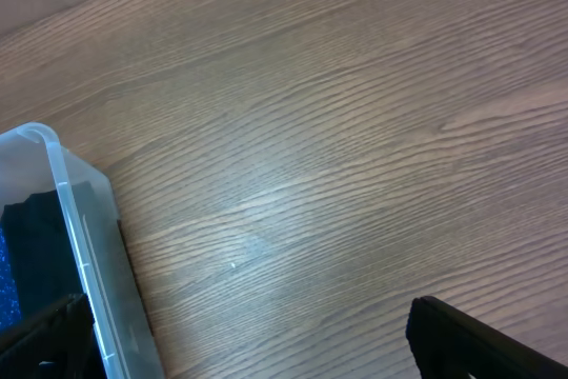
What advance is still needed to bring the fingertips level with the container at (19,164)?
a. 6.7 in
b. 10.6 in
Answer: b. 10.6 in
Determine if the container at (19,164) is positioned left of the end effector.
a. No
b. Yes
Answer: b. Yes
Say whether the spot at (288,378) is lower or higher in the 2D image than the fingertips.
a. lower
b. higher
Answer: a. lower
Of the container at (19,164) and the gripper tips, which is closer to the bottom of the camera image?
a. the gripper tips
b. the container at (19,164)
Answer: a. the gripper tips
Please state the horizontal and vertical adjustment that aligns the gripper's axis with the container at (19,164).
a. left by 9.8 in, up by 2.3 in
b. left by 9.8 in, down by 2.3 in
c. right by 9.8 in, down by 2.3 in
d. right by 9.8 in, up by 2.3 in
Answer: b. left by 9.8 in, down by 2.3 in
